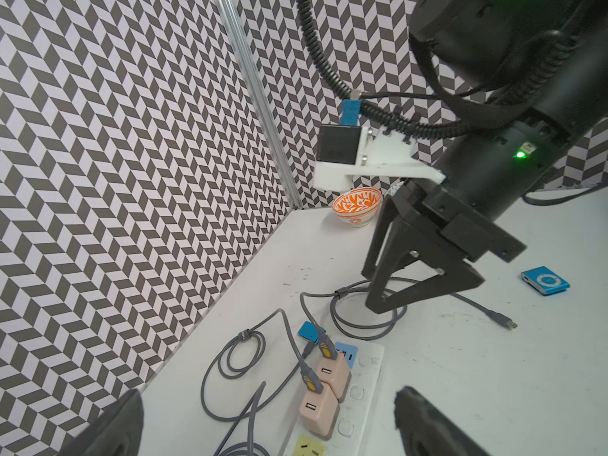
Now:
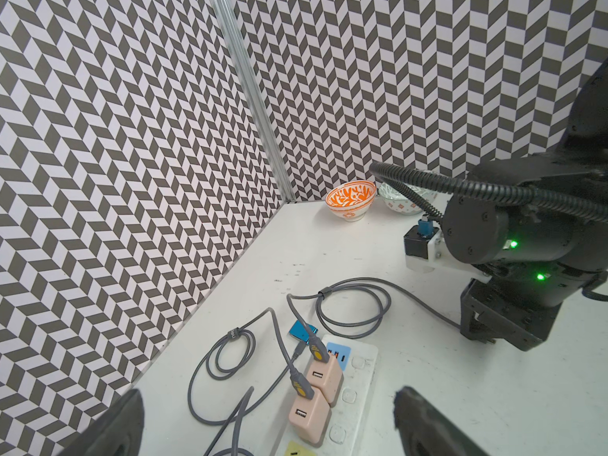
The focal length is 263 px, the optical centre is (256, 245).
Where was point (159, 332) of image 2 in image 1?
[172, 333]
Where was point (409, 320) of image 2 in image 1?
[416, 321]
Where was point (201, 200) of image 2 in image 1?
[212, 206]
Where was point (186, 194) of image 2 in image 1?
[198, 202]
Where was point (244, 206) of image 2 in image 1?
[253, 213]
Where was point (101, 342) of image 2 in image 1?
[118, 342]
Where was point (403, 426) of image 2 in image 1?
on the gripper
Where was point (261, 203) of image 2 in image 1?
[269, 210]
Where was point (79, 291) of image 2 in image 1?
[98, 293]
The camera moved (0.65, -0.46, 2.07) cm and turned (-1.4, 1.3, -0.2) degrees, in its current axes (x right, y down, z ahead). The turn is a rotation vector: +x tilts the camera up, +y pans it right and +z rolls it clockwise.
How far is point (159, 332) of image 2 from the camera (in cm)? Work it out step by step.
In image 1: (172, 333)
Lens distortion: small
Corrected for the turn = (172, 333) rotated by (1.4, -1.3, 0.2) degrees = (166, 326)
Disparity in x = 166 - 159 = 7 px, too small to triangulate
Depth by eye ≈ 55.1 cm
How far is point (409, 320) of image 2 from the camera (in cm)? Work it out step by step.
In image 1: (416, 321)
Lens distortion: small, but non-square pixels can throw off triangulation
Depth by eye ≈ 38.2 cm
